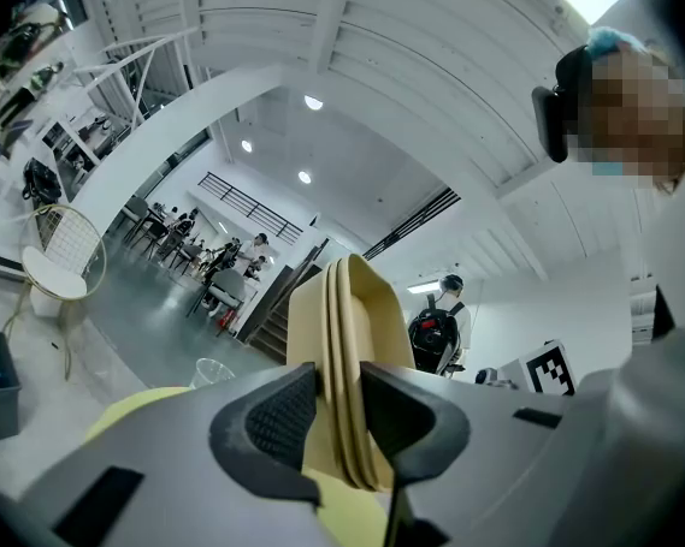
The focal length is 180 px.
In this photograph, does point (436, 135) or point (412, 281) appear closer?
point (436, 135)

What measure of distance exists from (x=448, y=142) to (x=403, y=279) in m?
2.91

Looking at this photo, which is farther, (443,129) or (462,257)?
(462,257)

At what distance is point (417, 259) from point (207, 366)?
3039mm

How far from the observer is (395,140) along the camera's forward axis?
131.6 cm

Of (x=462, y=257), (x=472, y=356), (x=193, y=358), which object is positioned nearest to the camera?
(x=193, y=358)

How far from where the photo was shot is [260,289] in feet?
7.98

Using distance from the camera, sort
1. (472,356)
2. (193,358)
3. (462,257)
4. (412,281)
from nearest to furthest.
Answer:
(193,358) < (472,356) < (462,257) < (412,281)

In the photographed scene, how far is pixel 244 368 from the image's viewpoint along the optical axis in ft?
5.22

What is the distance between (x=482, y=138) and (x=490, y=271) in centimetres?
186.2

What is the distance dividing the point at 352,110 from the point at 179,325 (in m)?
2.64

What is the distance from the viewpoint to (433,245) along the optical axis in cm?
234.8

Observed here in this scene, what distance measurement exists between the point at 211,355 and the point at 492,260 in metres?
3.47

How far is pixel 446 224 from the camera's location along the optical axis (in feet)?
6.62

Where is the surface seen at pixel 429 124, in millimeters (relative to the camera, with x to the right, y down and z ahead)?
(739, -1258, 1212)

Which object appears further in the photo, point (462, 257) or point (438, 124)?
point (462, 257)

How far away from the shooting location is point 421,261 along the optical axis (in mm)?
2968

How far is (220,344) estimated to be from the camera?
1740mm

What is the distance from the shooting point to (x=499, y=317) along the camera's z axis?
1925 mm

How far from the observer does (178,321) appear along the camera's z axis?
150.2 cm

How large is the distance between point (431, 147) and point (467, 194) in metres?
0.52

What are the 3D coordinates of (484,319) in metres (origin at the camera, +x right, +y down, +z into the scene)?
(1.959, 0.619, 2.120)

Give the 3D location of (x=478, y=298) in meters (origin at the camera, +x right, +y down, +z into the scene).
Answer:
(2.054, 0.372, 2.389)
